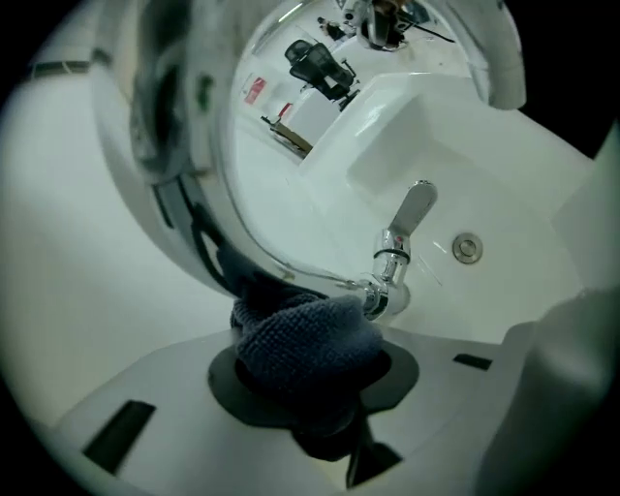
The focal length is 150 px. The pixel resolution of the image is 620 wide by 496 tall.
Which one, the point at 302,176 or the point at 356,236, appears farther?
the point at 302,176

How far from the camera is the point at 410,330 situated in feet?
0.532

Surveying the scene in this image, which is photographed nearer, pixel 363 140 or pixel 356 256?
pixel 356 256

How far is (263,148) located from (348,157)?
1.661 ft

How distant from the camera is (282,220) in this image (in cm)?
23.8

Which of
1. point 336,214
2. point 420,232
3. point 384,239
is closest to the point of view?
point 384,239

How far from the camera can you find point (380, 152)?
1.069 feet

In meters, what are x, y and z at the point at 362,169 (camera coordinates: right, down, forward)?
(0.141, -0.210, 0.352)

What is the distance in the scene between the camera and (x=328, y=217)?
0.340 m

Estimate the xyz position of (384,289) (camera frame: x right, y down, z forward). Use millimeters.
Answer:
(74, 43, 135)

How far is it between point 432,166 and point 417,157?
49 millimetres

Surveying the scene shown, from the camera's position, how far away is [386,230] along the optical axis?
162 millimetres

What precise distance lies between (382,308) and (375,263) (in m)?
0.051

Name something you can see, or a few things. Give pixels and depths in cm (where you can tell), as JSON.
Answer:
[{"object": "bunched dark blue cloth", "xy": [304, 334]}, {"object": "lever handle", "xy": [416, 211], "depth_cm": 12.8}, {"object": "curved spout", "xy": [291, 267]}]

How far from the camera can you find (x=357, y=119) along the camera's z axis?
13.98 inches

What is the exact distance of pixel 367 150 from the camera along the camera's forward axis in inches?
12.72

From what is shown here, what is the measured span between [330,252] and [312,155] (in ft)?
1.322

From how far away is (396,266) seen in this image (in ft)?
0.473
